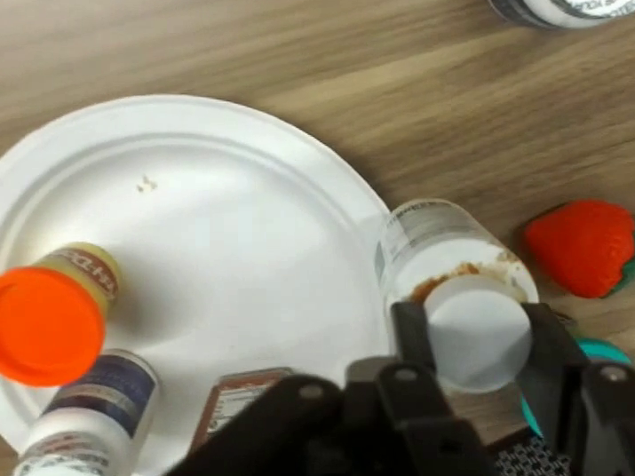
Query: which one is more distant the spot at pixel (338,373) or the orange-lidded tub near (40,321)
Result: The spot at pixel (338,373) is further.
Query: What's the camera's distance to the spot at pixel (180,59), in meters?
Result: The camera is 0.286 m from the spot at pixel (180,59).
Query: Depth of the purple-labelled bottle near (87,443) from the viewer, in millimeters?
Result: Estimated at 262 mm.
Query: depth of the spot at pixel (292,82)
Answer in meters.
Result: 0.287 m or so.
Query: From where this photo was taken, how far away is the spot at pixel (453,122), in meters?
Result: That's 0.289 m.
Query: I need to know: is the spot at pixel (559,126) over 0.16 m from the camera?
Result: Yes.
